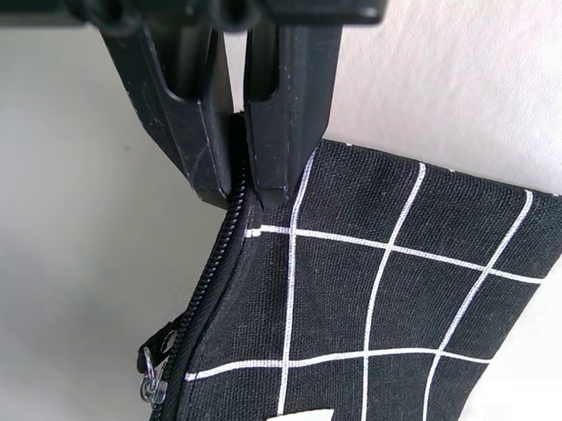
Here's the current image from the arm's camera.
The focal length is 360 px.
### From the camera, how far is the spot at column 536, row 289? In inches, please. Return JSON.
{"answer_in": 5.7}

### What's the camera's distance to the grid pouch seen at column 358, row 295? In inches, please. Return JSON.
{"answer_in": 5.3}

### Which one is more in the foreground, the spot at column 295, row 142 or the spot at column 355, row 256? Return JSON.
{"answer": "spot at column 295, row 142"}

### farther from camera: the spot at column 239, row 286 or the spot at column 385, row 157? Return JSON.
{"answer": "spot at column 385, row 157"}

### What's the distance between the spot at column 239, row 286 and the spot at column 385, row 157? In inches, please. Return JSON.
{"answer_in": 2.5}

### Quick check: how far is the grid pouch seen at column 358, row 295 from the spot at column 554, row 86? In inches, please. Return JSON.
{"answer_in": 4.1}

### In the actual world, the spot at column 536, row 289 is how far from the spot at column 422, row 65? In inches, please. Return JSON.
{"answer_in": 4.0}

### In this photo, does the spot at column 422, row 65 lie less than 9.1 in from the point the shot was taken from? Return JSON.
{"answer": true}

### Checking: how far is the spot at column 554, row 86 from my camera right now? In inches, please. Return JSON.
{"answer_in": 5.1}

